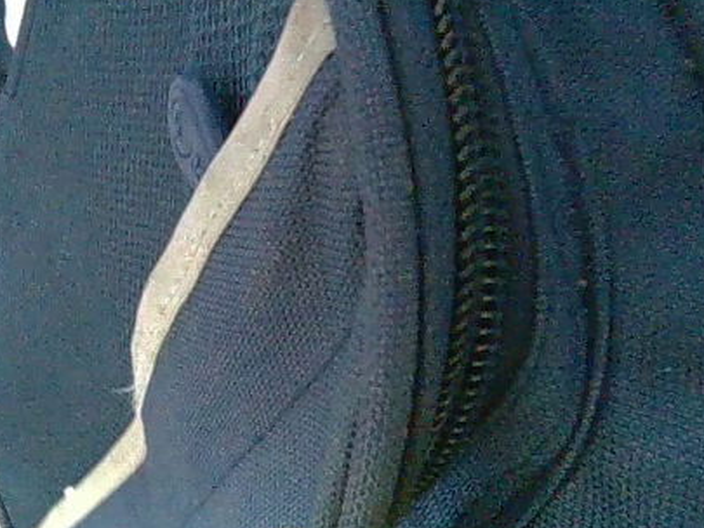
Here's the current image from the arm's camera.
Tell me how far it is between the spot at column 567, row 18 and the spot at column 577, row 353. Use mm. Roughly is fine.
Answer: Looks like 35 millimetres.
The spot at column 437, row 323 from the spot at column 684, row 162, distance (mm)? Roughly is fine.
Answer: Around 29 millimetres.
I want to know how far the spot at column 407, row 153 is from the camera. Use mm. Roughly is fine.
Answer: Close to 66 millimetres.
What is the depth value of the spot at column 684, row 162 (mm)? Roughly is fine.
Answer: About 70 millimetres.
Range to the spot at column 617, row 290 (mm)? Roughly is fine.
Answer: Roughly 73 millimetres.
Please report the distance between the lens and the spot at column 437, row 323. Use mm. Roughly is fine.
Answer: Maybe 69 millimetres.
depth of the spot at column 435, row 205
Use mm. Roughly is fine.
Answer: That's 68 millimetres.
